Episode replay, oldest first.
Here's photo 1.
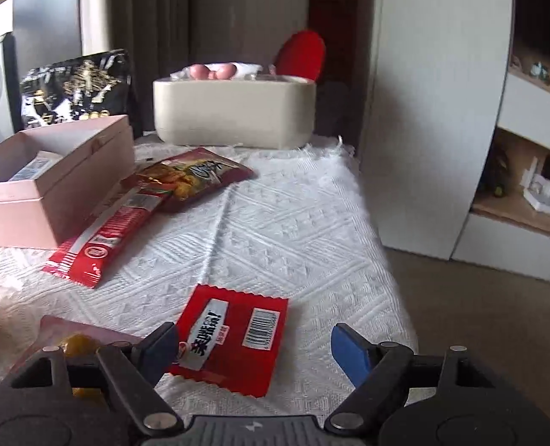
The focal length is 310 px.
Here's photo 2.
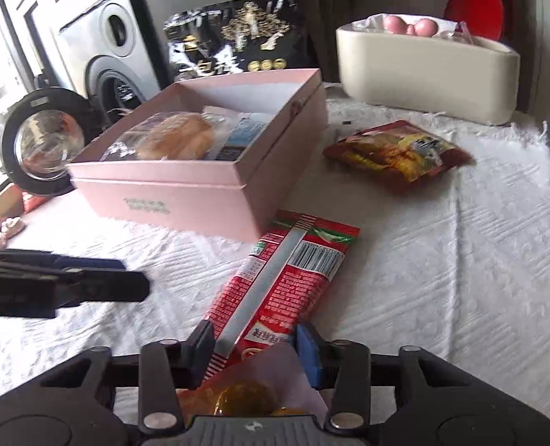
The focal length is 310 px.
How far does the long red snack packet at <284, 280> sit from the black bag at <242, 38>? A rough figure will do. 38 cm
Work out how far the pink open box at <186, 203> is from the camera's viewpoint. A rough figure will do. 23 cm
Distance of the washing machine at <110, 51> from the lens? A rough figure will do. 81 cm
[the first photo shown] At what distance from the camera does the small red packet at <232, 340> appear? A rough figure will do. 16 cm
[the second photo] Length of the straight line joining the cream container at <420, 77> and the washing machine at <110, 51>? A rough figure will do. 93 cm
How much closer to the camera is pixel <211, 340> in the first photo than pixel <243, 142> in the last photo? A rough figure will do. 13 cm
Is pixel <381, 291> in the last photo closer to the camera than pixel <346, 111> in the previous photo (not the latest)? Yes
